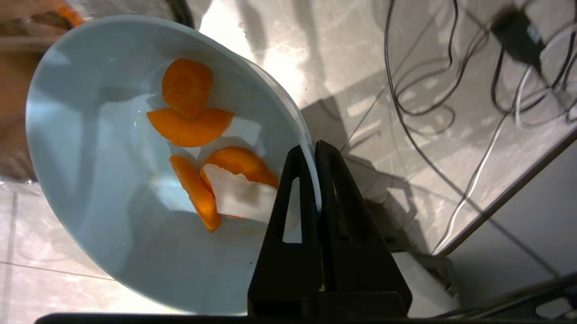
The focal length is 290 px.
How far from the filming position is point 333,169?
99mm

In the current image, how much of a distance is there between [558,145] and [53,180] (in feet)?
3.501

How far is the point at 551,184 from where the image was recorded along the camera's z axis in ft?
2.681

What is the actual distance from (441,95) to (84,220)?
2.310 ft

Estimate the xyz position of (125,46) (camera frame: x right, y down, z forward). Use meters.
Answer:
(-0.056, -0.040, 0.098)

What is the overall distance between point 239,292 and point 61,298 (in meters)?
0.995

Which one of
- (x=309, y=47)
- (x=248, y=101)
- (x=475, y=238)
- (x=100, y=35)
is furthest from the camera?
(x=475, y=238)

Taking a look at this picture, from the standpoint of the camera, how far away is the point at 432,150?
0.737 meters

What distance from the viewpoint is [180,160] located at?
0.442ft

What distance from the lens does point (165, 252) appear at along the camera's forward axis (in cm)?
13.7

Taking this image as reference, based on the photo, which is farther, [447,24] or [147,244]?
[447,24]

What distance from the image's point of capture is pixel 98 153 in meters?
0.126

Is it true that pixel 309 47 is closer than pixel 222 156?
No

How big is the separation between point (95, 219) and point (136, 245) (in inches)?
0.81

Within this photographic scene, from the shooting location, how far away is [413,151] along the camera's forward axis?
726 mm

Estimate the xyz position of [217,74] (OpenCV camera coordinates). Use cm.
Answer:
(-2.9, -3.6, 11.8)

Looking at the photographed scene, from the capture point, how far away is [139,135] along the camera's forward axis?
136 mm

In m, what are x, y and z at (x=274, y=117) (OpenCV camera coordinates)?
(-0.006, -0.019, 0.121)

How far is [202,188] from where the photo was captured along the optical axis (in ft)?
0.435

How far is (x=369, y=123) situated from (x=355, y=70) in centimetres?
13.2

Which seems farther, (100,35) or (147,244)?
(147,244)

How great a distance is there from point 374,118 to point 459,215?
491mm

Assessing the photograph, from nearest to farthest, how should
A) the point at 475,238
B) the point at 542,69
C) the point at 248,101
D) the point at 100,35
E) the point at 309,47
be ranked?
the point at 100,35 → the point at 248,101 → the point at 309,47 → the point at 542,69 → the point at 475,238
